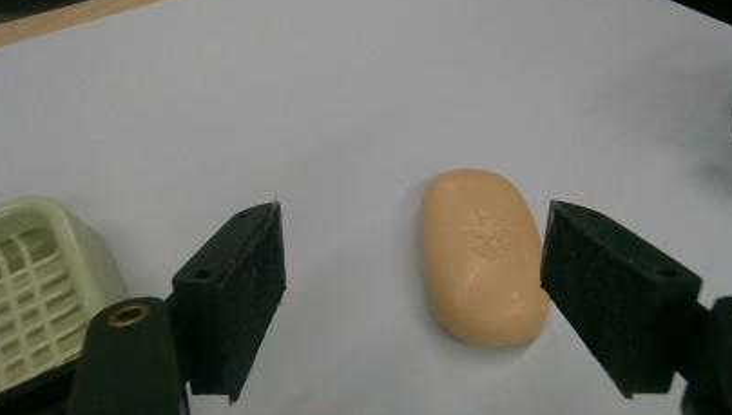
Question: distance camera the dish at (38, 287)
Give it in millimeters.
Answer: 169 mm

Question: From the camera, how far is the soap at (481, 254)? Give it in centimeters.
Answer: 17.3 cm

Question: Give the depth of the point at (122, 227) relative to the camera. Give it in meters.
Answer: 0.205 m

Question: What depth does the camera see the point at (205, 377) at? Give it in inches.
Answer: 2.8 in

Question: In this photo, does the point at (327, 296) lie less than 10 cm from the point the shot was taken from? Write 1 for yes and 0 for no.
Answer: 0

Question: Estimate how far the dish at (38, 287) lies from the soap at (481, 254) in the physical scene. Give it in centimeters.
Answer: 19.1 cm

